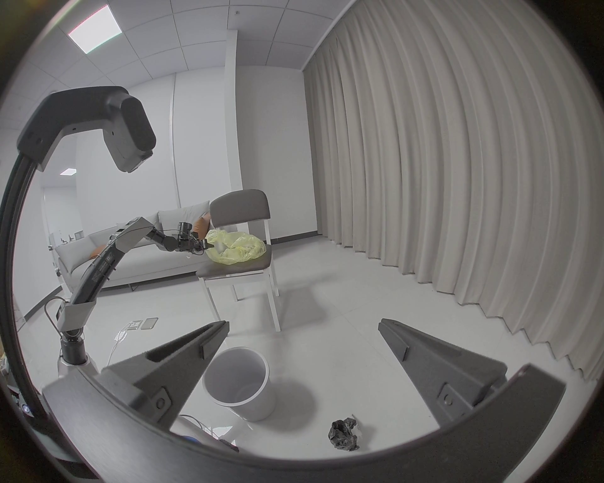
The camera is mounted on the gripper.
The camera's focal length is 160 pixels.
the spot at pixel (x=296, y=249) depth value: 222cm
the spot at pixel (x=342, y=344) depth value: 73cm
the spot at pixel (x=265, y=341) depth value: 80cm
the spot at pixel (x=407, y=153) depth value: 99cm
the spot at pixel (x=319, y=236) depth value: 272cm
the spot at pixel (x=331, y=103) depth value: 167cm
